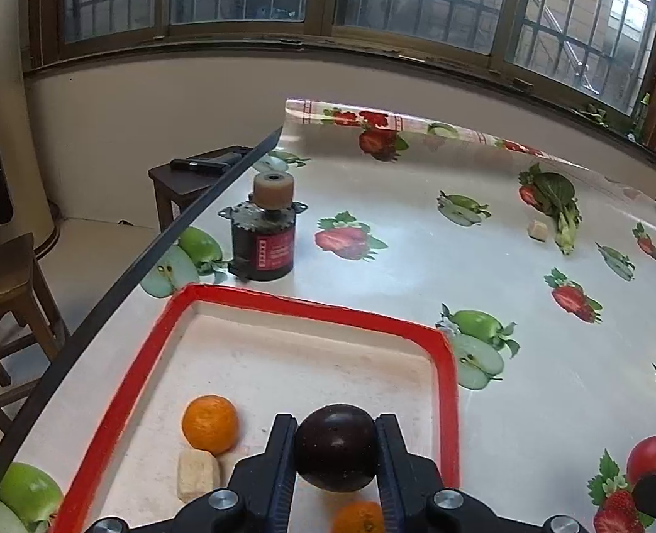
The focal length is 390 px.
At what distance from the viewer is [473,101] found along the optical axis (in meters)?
1.171

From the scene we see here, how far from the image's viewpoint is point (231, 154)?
4.161 ft

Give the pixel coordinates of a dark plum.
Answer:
(336, 447)

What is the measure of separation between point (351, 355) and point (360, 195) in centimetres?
26.8

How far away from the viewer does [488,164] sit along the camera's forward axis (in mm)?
572

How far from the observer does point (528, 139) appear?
46.63 inches

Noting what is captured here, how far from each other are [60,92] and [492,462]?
6.577ft

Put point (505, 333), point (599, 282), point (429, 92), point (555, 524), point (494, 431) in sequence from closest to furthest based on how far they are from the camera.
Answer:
point (555, 524)
point (494, 431)
point (505, 333)
point (599, 282)
point (429, 92)

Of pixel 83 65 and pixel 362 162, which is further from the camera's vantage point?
pixel 83 65

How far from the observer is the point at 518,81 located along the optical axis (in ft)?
3.519

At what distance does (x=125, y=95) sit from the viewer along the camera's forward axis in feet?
4.441

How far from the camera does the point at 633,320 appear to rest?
36.7 centimetres

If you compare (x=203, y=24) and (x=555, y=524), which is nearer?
(x=555, y=524)

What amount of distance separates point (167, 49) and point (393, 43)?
0.835m

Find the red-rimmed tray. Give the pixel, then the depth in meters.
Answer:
[451, 392], 0.235 meters

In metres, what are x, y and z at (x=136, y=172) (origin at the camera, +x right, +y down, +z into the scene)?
(-0.856, -0.450, 1.568)

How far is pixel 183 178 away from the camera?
3.704 ft

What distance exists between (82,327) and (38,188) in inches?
68.44

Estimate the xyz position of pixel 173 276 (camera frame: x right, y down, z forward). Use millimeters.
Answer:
(-132, 6, 314)
